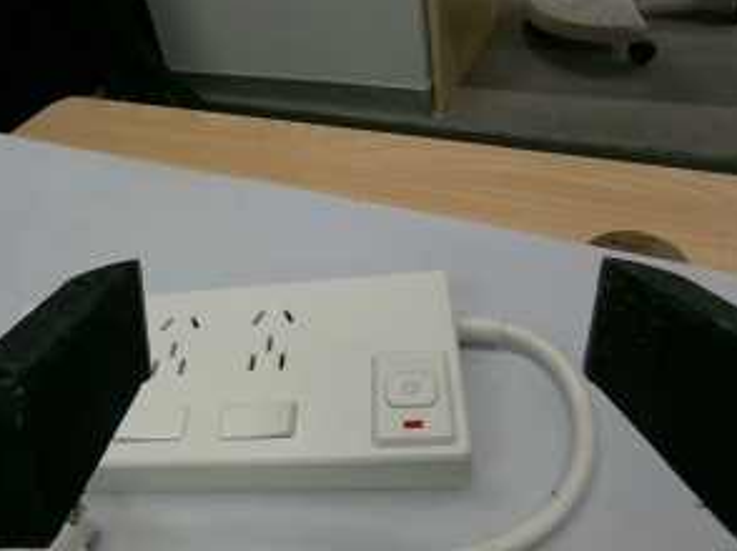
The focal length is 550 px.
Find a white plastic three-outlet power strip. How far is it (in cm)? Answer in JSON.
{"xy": [299, 394], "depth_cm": 21.0}
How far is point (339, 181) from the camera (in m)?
0.38
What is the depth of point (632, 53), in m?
1.47
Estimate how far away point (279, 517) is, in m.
0.20
